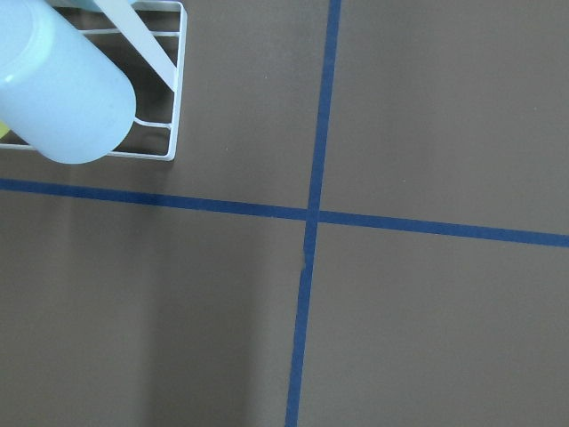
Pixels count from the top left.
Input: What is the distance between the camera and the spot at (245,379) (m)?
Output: I'd estimate 0.339 m.
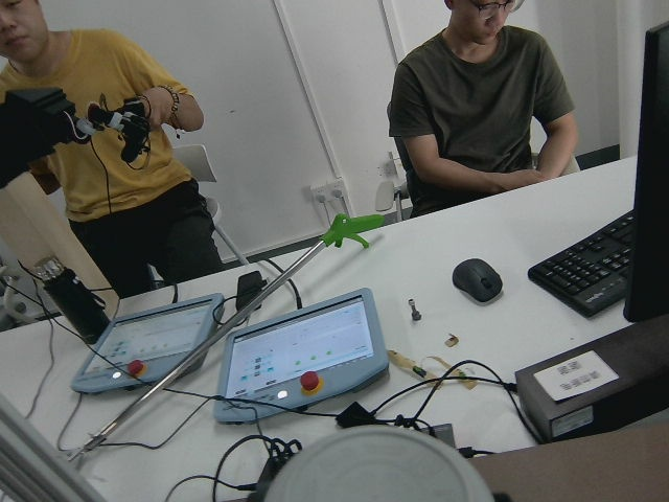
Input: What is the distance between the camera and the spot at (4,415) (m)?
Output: I'd estimate 0.464 m.
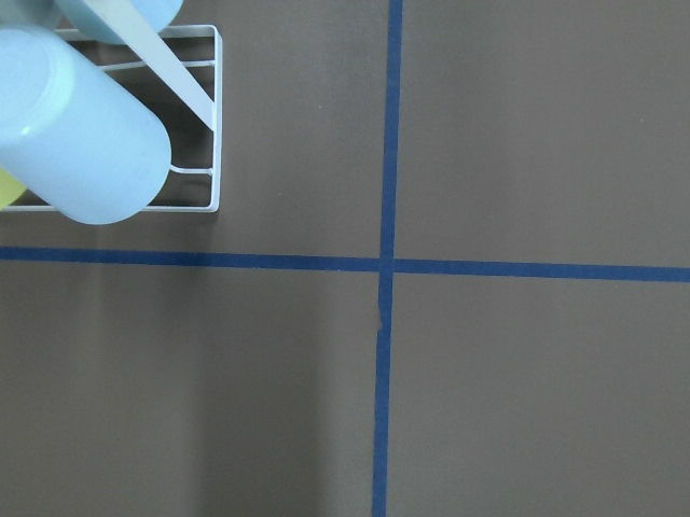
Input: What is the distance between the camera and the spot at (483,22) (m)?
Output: I'd estimate 0.357 m.
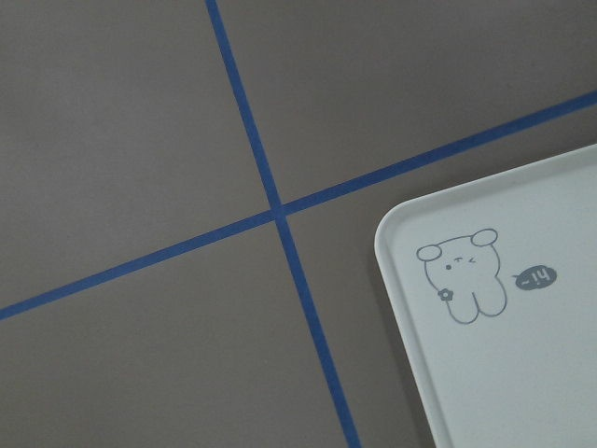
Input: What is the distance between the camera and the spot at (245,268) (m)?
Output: I'd estimate 0.364 m.
